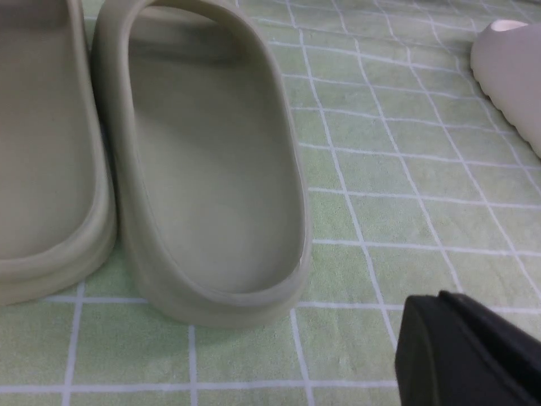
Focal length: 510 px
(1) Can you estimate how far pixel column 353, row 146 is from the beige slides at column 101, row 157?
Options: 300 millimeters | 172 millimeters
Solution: 172 millimeters
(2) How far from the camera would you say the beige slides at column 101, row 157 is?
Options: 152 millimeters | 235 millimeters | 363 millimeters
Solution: 235 millimeters
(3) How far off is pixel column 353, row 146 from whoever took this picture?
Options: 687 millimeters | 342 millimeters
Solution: 342 millimeters
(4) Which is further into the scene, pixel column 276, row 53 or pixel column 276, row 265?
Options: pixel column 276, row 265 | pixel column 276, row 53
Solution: pixel column 276, row 53
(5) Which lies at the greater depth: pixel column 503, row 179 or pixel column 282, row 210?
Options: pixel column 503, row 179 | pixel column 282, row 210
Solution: pixel column 503, row 179
